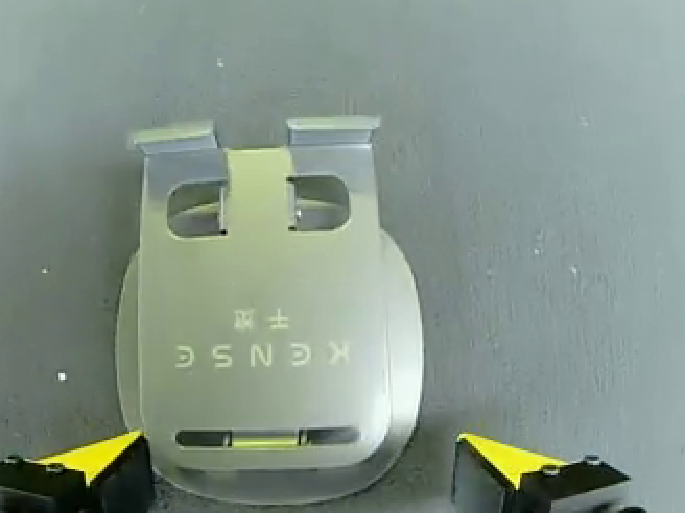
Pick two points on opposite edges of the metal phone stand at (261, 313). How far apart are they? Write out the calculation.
Physical span: about 8.3 cm
Opposite edges: (119, 323), (419, 303)
Span in the image = sqrt((419 - 119)^2 + (323 - 303)^2) = 301 px
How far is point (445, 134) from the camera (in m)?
0.126
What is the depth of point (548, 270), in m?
0.119
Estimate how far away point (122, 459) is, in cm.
9.0
